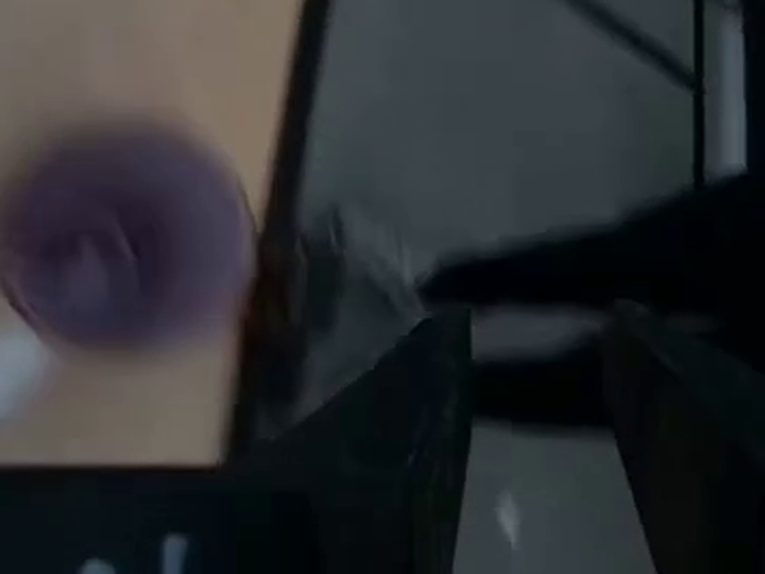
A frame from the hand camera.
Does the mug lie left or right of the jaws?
left

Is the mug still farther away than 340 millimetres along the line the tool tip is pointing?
no

